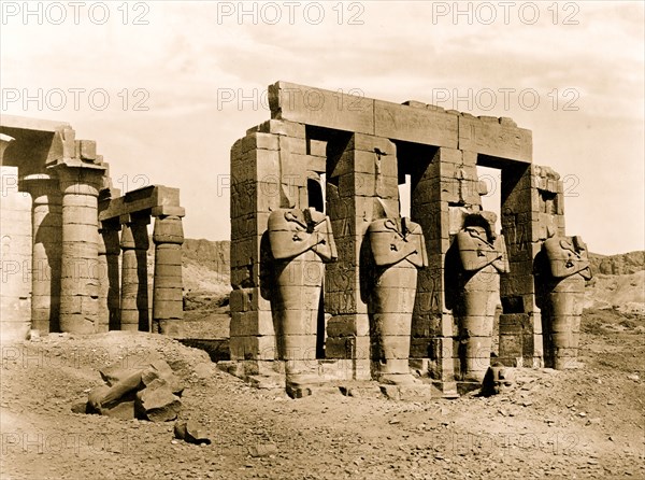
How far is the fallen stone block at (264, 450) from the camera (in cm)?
1155.5
